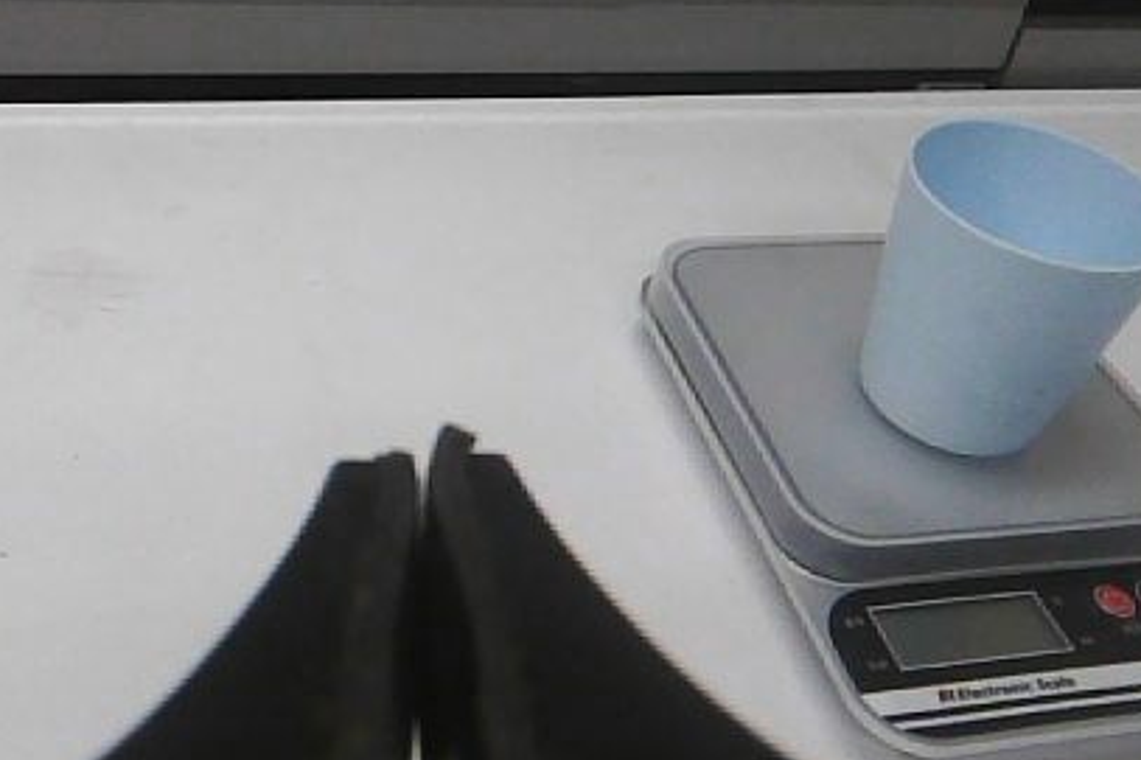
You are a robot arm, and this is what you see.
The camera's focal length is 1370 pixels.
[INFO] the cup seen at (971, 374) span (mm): 102
